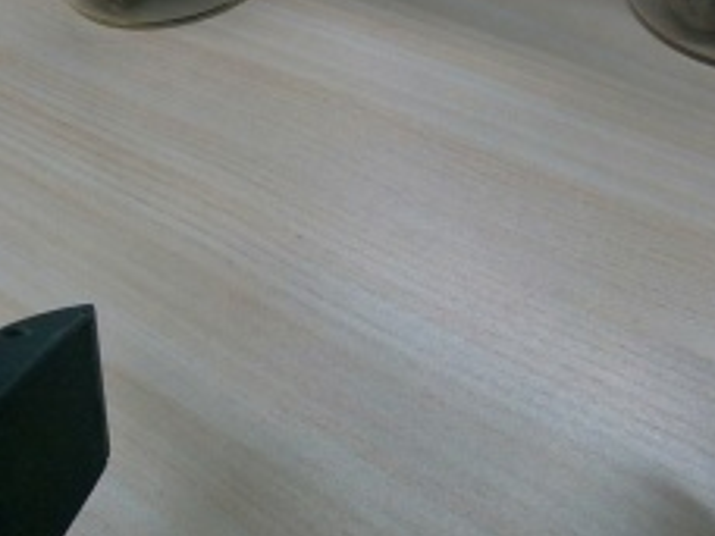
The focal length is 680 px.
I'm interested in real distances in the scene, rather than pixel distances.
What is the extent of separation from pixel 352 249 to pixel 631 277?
53 millimetres

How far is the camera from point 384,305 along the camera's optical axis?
0.417 ft

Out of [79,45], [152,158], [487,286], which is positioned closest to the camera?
[487,286]

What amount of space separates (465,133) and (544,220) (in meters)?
0.029

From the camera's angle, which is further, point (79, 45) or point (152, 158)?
point (79, 45)

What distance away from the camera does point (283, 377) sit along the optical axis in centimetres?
11.9

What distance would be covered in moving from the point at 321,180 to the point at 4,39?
0.106m

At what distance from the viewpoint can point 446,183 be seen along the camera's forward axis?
14.4 centimetres

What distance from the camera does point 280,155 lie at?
152mm

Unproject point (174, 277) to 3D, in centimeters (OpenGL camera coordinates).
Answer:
(-3.6, -0.2, -13.4)

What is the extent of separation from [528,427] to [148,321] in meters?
0.071

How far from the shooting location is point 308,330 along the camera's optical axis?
4.92 inches

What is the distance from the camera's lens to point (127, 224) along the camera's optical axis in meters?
0.143

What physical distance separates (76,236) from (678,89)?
137mm

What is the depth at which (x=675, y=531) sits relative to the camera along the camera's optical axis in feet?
0.328

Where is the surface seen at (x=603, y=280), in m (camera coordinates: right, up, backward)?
(0.046, -0.002, -0.127)

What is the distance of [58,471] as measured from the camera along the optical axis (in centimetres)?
7.0

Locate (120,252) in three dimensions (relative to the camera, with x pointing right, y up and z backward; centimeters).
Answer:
(-4.8, 0.3, -13.9)

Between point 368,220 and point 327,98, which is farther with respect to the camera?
point 327,98

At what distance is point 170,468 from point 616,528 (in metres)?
0.070

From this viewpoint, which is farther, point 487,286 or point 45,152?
point 45,152

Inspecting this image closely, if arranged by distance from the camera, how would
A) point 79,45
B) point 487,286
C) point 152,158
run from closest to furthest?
1. point 487,286
2. point 152,158
3. point 79,45

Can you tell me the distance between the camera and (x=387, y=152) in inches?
5.93
